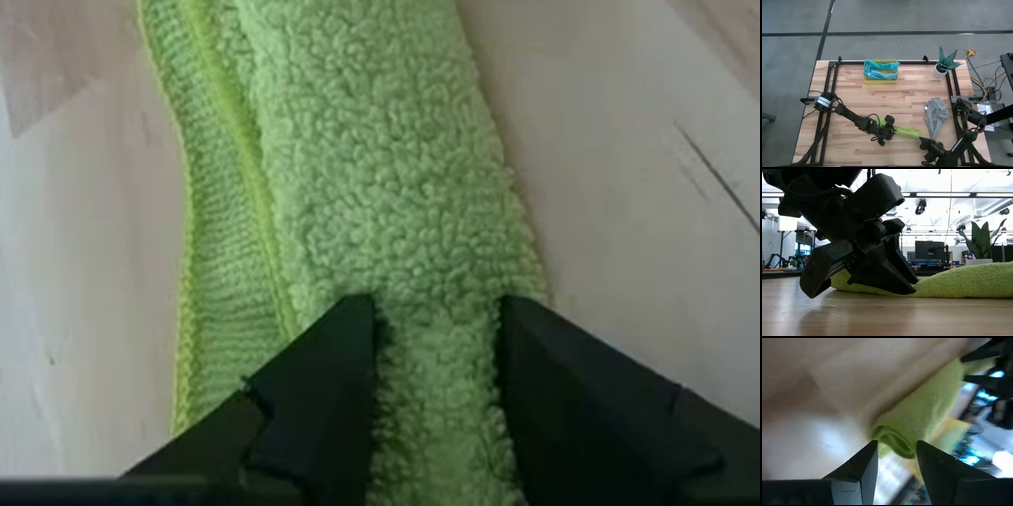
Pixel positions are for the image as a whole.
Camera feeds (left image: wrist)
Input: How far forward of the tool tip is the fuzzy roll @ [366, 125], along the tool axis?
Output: The fuzzy roll @ [366, 125]: 0.6 centimetres.
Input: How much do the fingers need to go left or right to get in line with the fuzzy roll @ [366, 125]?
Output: 1.1 centimetres to the left to line up with the fuzzy roll @ [366, 125].
